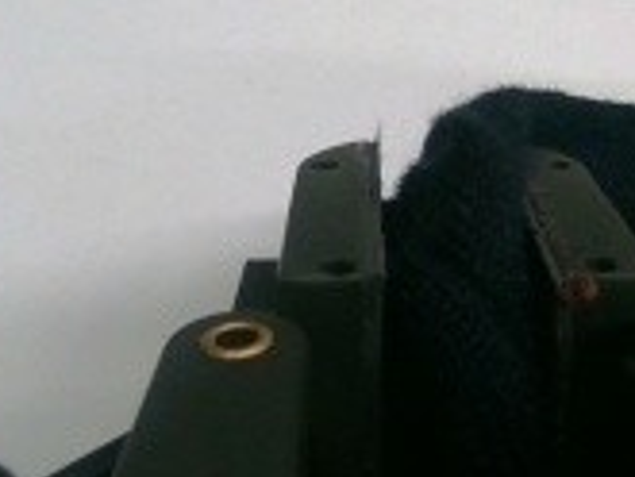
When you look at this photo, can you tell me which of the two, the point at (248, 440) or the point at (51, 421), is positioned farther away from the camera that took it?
The point at (51, 421).
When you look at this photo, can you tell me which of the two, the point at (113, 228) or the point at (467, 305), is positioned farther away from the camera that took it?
The point at (113, 228).
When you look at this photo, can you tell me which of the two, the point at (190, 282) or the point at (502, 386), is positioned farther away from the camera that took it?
The point at (190, 282).
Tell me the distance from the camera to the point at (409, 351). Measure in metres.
0.088 metres.
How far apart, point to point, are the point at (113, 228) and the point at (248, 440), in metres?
0.098 metres.
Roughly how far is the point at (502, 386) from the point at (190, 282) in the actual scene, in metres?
0.078 metres.
